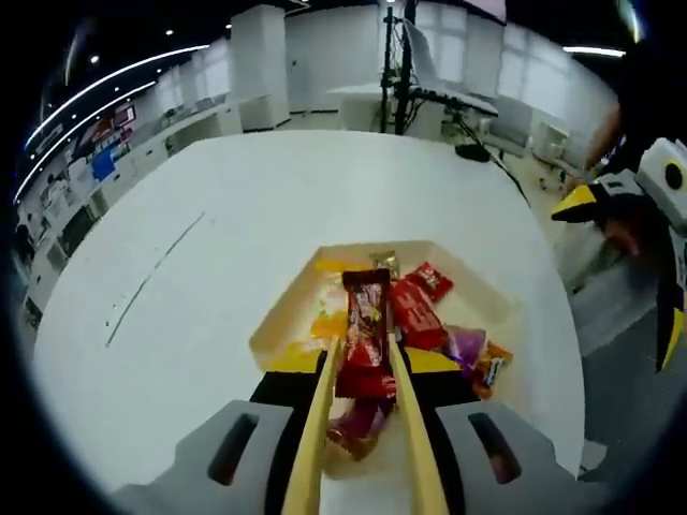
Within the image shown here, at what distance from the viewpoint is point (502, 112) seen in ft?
6.02

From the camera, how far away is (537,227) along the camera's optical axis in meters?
0.30

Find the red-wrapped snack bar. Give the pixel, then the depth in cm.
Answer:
[365, 333], 14.3 cm

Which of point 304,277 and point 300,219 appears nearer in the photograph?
point 304,277

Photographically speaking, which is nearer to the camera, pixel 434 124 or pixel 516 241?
pixel 516 241

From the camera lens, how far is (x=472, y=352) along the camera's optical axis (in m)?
0.15

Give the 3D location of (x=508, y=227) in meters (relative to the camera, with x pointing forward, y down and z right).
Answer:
(0.299, -0.041, 0.231)

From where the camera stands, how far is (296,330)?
0.18 m

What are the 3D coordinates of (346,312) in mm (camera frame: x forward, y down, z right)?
(178, 47, -11)

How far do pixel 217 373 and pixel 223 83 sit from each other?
505.1 centimetres

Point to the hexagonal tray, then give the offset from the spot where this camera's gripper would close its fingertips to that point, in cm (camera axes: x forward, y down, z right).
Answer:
(281,322), offset (5.0, 0.6, -6.3)

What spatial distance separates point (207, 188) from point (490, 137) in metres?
2.57

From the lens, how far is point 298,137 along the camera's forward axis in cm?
57.5

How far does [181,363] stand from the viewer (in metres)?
0.15

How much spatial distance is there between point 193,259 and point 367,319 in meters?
0.25

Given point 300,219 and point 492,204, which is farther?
point 492,204

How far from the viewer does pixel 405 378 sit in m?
0.08

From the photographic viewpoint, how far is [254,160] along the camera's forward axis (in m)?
0.47
